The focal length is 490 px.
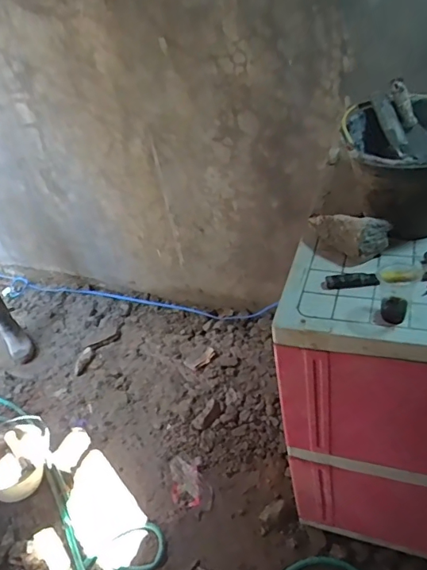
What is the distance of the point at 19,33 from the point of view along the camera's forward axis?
1.728 m

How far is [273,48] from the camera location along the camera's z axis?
54.54 inches

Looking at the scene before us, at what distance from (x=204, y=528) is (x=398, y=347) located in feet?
3.334

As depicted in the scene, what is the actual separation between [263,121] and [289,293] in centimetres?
79.6

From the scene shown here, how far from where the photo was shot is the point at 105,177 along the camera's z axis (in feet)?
6.591

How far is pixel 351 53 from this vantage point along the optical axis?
1296mm

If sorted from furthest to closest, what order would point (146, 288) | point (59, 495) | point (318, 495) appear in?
1. point (146, 288)
2. point (59, 495)
3. point (318, 495)

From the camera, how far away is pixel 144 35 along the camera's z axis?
1.518 metres

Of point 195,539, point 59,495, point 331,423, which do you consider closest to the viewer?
point 331,423

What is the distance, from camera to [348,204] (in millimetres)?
1121

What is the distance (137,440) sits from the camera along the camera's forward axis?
1796 millimetres

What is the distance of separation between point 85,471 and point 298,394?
3.496 feet

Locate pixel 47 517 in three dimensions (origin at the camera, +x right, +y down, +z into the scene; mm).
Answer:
(-546, 764, 1587)

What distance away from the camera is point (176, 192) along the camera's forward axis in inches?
74.39

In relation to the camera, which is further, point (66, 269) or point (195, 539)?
point (66, 269)

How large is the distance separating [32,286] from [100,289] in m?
0.509

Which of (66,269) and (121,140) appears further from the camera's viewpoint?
(66,269)

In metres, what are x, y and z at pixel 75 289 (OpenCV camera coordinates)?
(-0.728, 0.026, 2.614)

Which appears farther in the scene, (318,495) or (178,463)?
(178,463)

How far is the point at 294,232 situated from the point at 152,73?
27.72 inches

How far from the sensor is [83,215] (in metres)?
2.255

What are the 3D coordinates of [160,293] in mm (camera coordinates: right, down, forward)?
(-253, 42, 2360)

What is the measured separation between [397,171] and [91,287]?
1.946 meters
